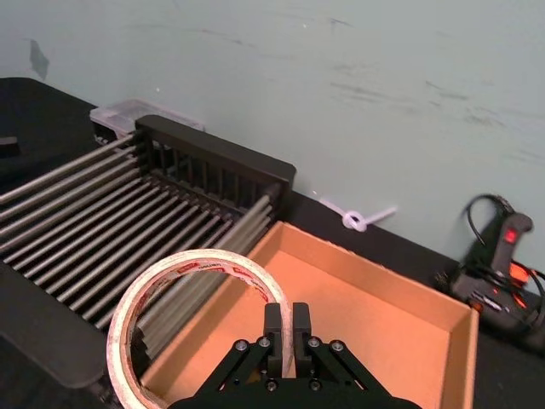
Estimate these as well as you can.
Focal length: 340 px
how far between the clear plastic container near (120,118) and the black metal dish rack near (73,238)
Measured point to point, the clear plastic container near (120,118) and the black metal dish rack near (73,238) are 21.9 centimeters apart.
